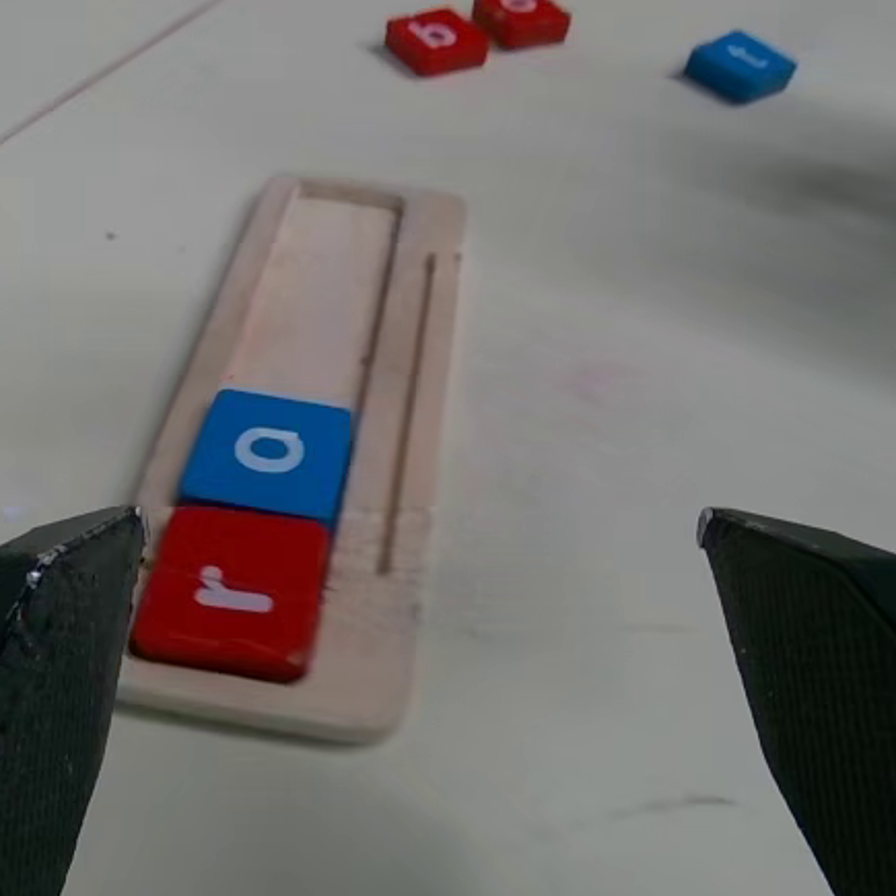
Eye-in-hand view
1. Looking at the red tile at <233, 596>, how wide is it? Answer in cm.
3.1 cm
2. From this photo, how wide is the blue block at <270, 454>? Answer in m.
0.032 m
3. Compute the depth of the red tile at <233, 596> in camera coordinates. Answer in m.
0.147 m
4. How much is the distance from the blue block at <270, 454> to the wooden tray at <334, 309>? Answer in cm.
6.0 cm
